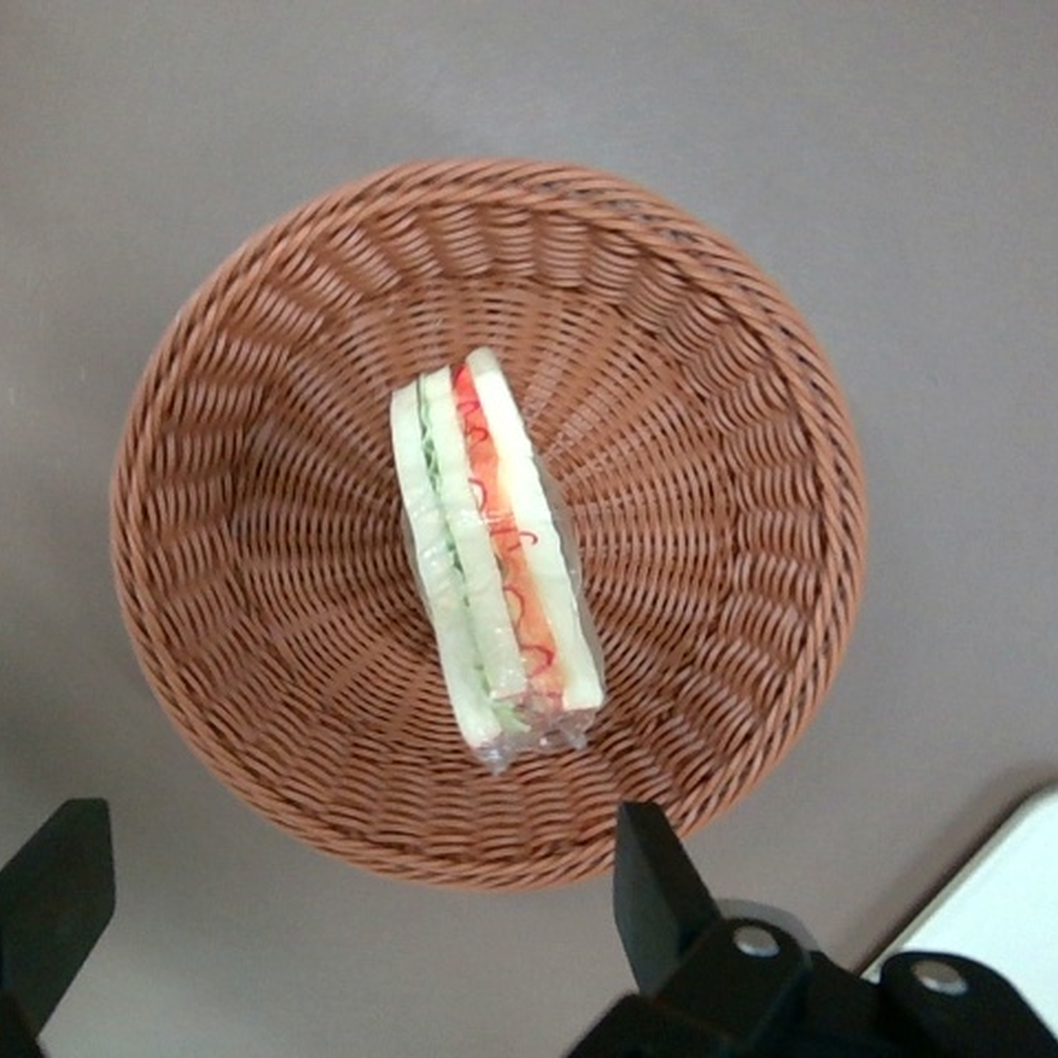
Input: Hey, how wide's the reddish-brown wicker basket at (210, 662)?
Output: The reddish-brown wicker basket at (210, 662): about 288 millimetres.
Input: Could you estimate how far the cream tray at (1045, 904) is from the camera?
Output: I'd estimate 404 millimetres.
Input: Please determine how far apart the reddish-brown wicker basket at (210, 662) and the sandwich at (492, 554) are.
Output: Straight line: 151 millimetres.
